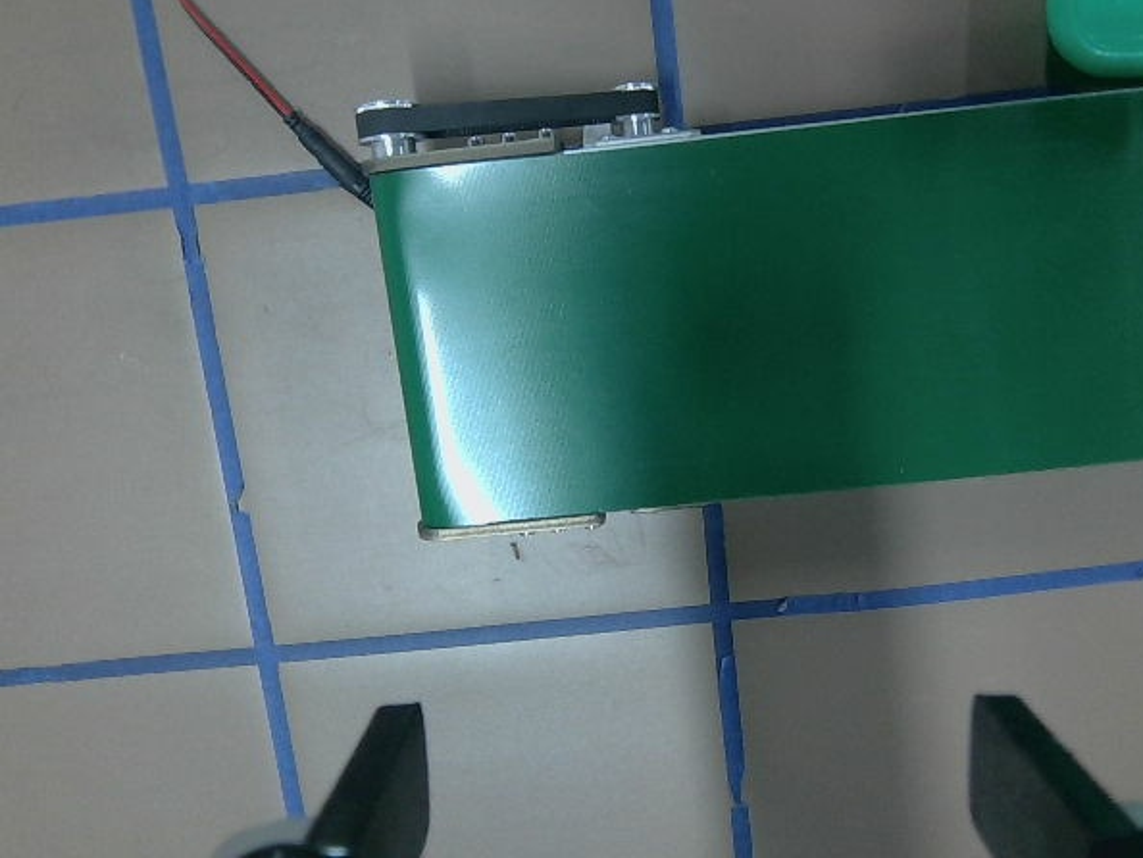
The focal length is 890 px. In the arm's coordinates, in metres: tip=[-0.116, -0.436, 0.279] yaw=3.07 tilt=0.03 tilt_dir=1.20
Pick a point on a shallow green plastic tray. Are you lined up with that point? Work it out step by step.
Shallow green plastic tray: at (1140, 2)
Where the gripper would land: (659, 463)
Gap right in the picture ≈ 0.224 m
Gap up in the picture ≈ 0.195 m
Picture right, in the arm's axes = (cos(yaw), sin(yaw)) = (cos(3.07), sin(3.07)) = (-0.997, 0.072)
Picture up, in the arm's axes = (-sin(yaw), cos(yaw)) = (-0.072, -0.997)
Move = gap right × picture right + gap up × picture up = 0.224 × (-0.997, 0.072) + 0.195 × (-0.072, -0.997) = (-0.237, -0.178) m
Target = tip + move = (-0.116, -0.436) + (-0.237, -0.178) = (-0.353, -0.614) m
Distance to move = √((-0.237)² + (-0.178)²) = 0.296 m
Lined up (within 0.02 m)? 0.296 ≥ 0.02, so no
